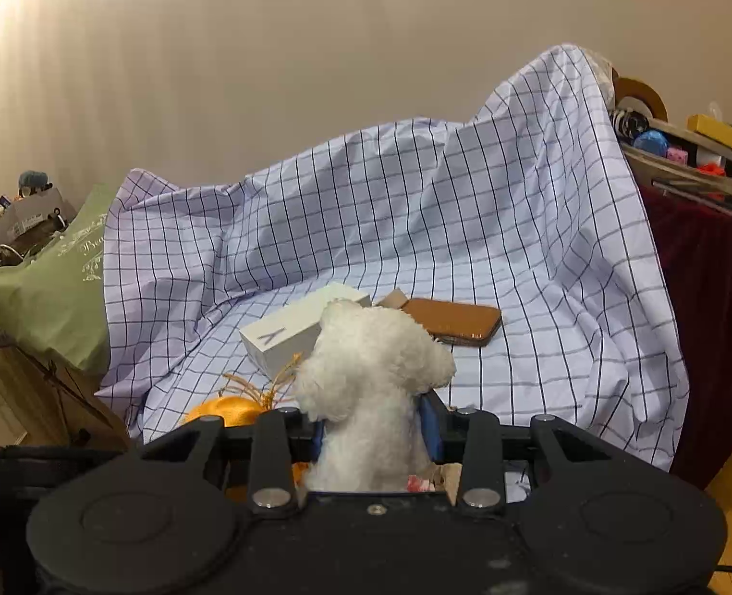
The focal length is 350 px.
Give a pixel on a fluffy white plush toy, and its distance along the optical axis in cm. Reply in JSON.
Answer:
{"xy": [370, 376], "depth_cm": 11.6}

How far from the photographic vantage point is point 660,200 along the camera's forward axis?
0.278 m

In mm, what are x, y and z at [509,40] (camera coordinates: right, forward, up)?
(275, 532, 510)

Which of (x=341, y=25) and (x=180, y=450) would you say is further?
(x=341, y=25)

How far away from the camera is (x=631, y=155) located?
14.43 inches

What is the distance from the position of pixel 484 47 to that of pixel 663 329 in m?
0.596

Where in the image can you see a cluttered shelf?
[681, 164]

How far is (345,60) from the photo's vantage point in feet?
1.958

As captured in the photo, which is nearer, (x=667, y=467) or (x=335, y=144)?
(x=667, y=467)

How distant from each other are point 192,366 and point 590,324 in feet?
1.876

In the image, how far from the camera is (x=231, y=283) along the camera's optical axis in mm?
725

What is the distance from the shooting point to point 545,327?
16.38 inches

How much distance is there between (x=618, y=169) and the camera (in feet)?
1.154

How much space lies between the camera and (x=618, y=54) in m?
0.492

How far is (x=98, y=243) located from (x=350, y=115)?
0.554 metres

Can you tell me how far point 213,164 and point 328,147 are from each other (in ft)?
0.885

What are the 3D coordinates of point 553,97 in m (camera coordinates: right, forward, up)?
(0.342, 0.526, 0.374)

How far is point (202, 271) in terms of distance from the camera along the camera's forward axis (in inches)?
25.79

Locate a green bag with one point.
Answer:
[53,289]
